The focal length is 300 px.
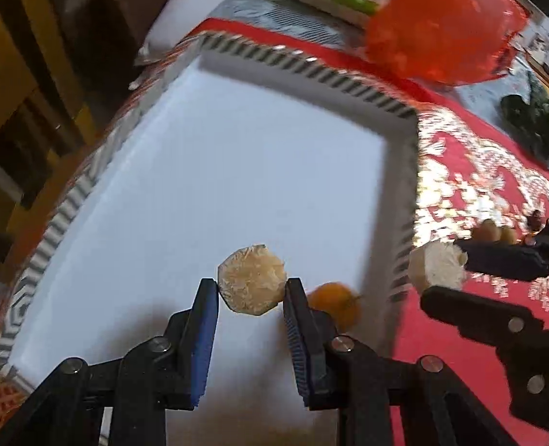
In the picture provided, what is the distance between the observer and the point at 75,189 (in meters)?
0.16

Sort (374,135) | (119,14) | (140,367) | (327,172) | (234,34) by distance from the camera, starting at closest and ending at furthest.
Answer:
(140,367)
(327,172)
(374,135)
(234,34)
(119,14)

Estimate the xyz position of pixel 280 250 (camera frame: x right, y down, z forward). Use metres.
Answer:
(0.004, 0.019, 0.204)

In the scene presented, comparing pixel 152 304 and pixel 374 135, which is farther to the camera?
pixel 374 135

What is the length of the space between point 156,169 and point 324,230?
0.14 metres

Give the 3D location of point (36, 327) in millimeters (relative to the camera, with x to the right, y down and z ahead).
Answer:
(-161, 75, 146)

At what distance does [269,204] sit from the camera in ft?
0.71

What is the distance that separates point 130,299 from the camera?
0.17 m

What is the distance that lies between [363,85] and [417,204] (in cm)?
12.2

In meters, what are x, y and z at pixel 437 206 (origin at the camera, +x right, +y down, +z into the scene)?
(0.153, -0.014, 0.249)

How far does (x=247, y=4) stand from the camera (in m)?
0.35

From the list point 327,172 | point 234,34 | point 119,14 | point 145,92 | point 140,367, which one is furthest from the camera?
point 119,14

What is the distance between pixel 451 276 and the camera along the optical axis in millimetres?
124

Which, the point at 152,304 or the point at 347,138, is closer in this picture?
the point at 152,304

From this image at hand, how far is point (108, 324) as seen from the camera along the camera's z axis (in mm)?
162

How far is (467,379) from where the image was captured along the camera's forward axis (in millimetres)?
188

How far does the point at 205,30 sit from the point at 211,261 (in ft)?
0.93

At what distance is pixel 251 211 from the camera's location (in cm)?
21.2

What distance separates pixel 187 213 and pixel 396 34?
1.025 feet

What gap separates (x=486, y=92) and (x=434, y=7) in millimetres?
239

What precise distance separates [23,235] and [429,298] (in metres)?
0.66

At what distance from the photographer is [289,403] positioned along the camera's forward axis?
164 millimetres

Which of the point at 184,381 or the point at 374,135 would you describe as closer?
the point at 184,381
